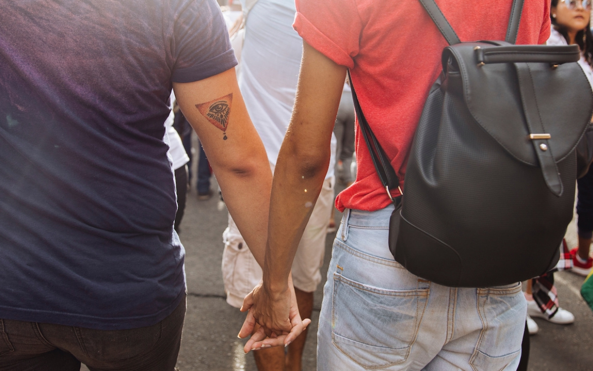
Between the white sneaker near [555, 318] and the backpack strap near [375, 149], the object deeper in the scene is the white sneaker.
